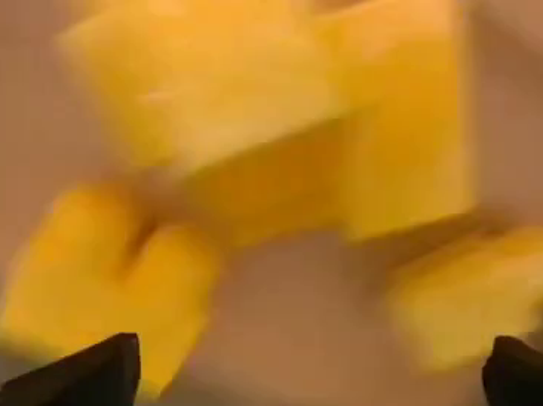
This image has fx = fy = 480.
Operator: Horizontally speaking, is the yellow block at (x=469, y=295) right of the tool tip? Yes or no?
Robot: yes
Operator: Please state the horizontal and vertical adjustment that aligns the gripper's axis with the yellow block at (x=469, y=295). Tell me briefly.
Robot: Move 2.7 inches right and 0.9 inches down.
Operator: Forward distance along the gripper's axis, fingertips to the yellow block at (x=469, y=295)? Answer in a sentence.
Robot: Depth-wise, along the approach, the yellow block at (x=469, y=295) lies in front of the fingers by 3.2 inches.
